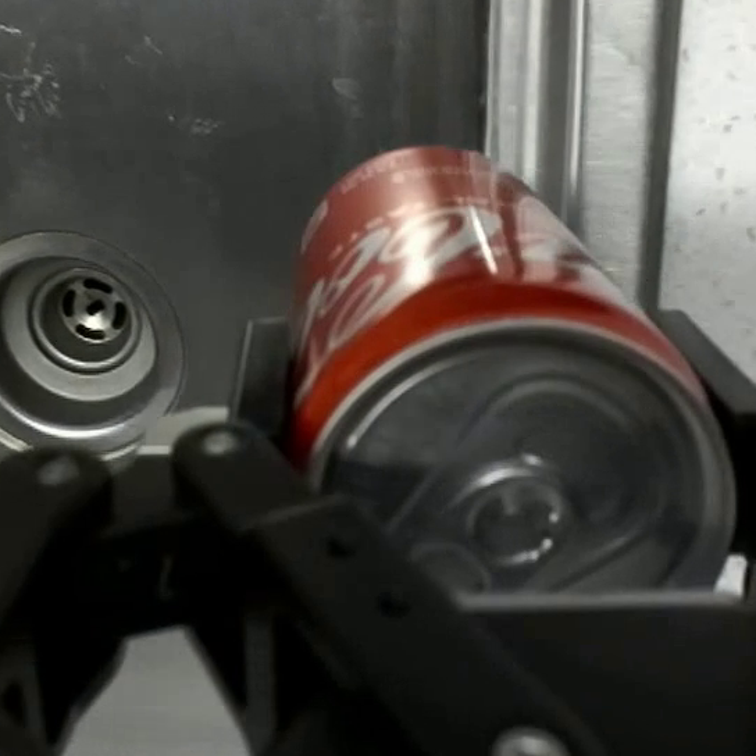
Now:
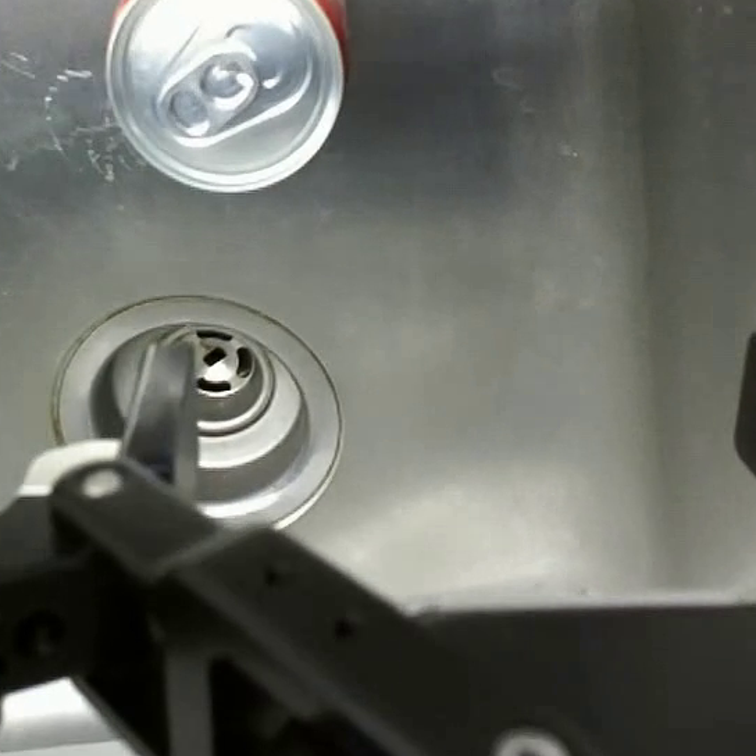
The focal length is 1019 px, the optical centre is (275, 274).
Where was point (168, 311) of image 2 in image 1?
[56, 246]
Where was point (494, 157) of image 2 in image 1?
[327, 151]
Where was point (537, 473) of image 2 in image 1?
hidden
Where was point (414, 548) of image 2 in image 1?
hidden
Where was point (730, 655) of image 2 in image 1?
on the gripper
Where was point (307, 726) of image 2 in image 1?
on the gripper
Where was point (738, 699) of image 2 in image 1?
on the gripper
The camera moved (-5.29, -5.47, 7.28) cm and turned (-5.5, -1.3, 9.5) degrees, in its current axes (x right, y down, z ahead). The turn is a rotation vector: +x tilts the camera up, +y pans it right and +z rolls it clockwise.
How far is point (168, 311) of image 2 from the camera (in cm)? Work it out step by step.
In image 1: (56, 246)
Lens distortion: small
Without the rotation = (56, 246) rotated by (5.5, 1.3, -9.5) degrees = (69, 183)
Disparity in y = 183 - 311 = -128 px
Pixels from centre = 183 - 274 = -91 px
Depth = (focal length · move down - pixels from centre · move ahead) / disparity = (1019 · (-5.47) - (-91) · 7.28) / (-128) = (-5573.93 - (-662.48)) / (-128) = -4911.45 / (-128) = 38.4 cm
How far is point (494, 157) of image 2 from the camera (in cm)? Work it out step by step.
In image 1: (327, 151)
Lens distortion: small
Without the rotation = (327, 151) rotated by (5.5, 1.3, -9.5) degrees = (322, 42)
Disparity in x = 322 - 494 = -172 px
Pixels from centre = 322 - 275 = 47 px
Depth = (focal length · move right - pixels from centre · move ahead) / disparity = (1019 · (-5.29) - 47 · 7.28) / (-172) = (-5390.51 - 342.16) / (-172) = -5732.67 / (-172) = 33.3 cm
